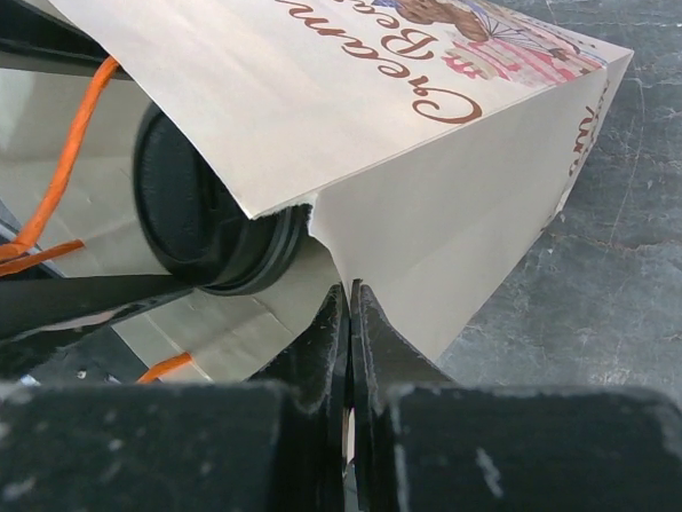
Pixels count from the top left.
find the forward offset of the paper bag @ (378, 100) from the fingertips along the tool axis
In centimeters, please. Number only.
4.4
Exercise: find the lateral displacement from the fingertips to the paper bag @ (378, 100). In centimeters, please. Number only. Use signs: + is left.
-0.8
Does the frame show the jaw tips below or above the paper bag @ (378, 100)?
below
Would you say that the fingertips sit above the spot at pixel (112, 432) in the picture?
yes
